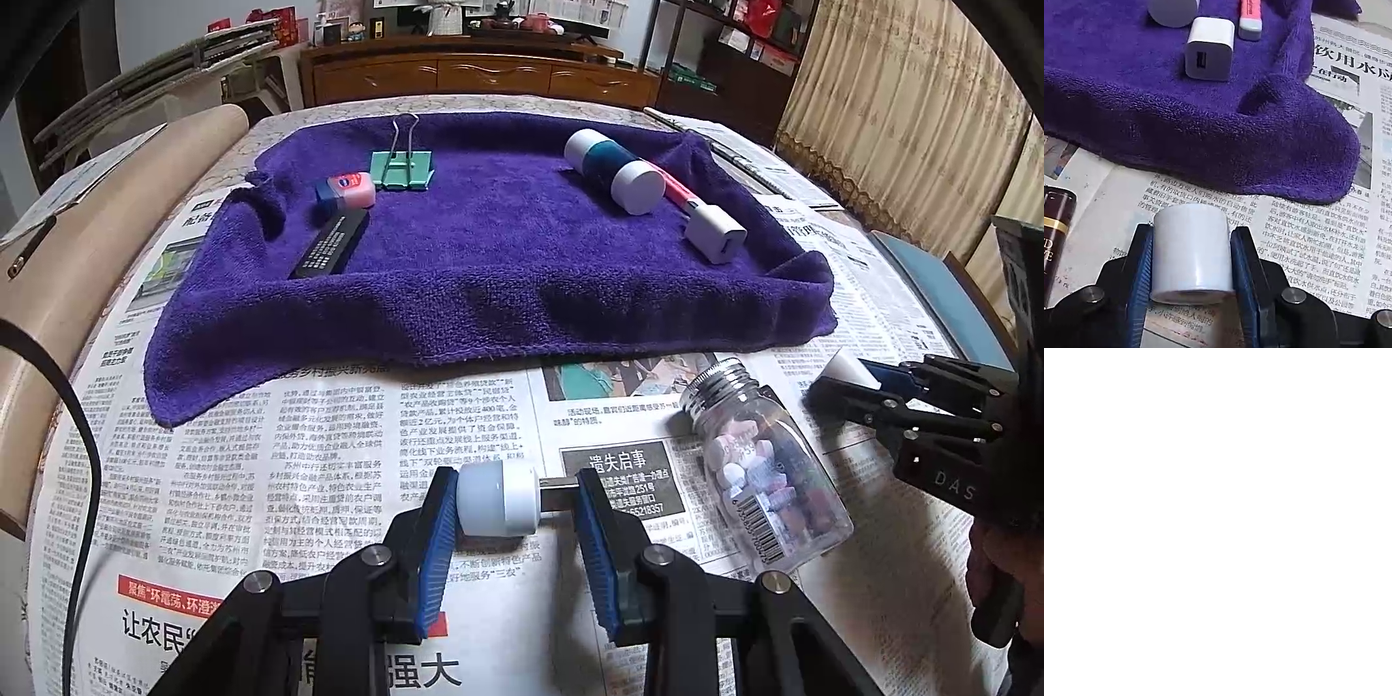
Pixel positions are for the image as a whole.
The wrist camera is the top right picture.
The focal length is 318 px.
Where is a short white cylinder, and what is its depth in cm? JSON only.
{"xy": [1192, 252], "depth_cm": 10.0}
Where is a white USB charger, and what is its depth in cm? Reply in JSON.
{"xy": [1209, 49], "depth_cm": 16.6}
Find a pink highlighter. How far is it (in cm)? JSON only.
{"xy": [1251, 12], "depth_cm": 21.3}
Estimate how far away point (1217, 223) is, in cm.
10.8
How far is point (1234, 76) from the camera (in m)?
0.184
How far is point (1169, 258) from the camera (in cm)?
10.0
